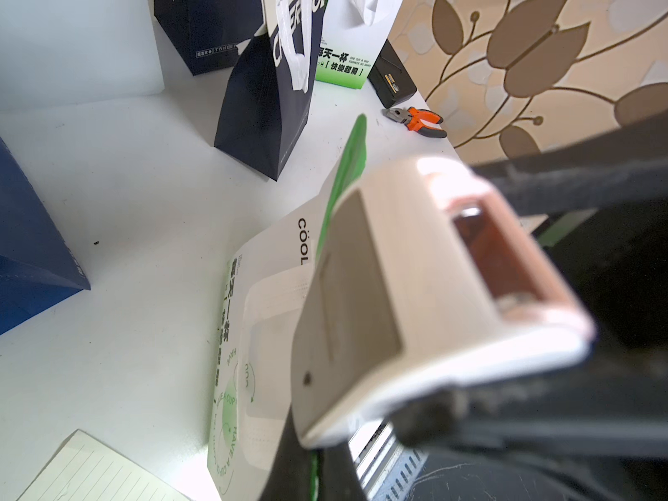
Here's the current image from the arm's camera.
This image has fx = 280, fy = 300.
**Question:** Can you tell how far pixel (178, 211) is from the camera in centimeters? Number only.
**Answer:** 33.0

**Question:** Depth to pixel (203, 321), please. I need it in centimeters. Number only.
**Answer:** 31.5

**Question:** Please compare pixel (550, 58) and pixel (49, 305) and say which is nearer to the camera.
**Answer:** pixel (49, 305)

